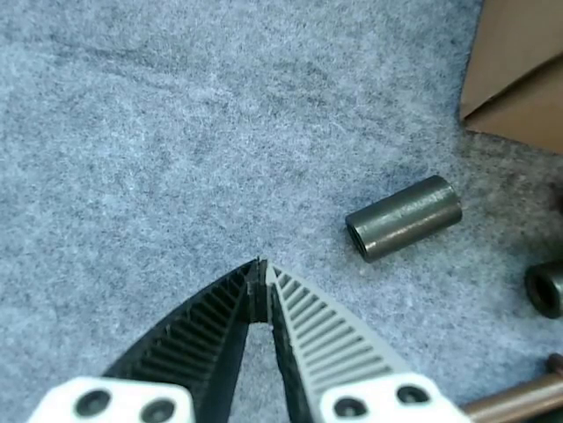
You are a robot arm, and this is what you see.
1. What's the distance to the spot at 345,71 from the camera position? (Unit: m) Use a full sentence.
The estimated depth of the spot at 345,71 from the camera is 0.141 metres.
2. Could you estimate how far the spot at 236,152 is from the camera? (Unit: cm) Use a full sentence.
The spot at 236,152 has a depth from the camera of 13.9 centimetres.
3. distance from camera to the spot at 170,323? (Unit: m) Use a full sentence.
Relative to the camera, the spot at 170,323 sits at a depth of 0.094 metres.
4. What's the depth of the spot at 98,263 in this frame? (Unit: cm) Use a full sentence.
In this image, the depth of the spot at 98,263 is roughly 13.8 centimetres.
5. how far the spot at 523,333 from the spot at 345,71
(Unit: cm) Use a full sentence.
The segment joining the spot at 523,333 and the spot at 345,71 has a length of 10.9 centimetres.
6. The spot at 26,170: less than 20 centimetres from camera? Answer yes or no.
yes
